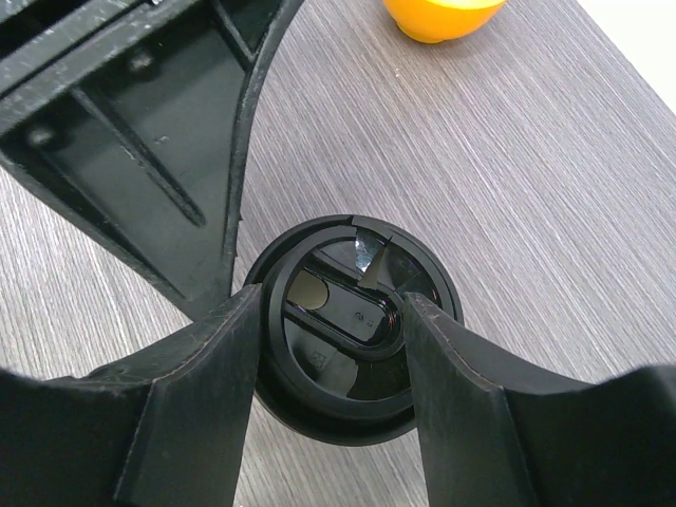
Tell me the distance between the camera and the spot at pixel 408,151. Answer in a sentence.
The spot at pixel 408,151 sits about 308mm away.
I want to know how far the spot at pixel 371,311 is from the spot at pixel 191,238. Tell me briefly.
Around 67mm, point to point.
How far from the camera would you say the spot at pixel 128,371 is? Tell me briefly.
75mm.
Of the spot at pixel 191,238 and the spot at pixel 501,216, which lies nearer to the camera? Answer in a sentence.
That's the spot at pixel 191,238.
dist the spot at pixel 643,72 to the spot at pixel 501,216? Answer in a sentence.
They're about 235mm apart.
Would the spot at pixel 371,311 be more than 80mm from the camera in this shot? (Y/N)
Y.
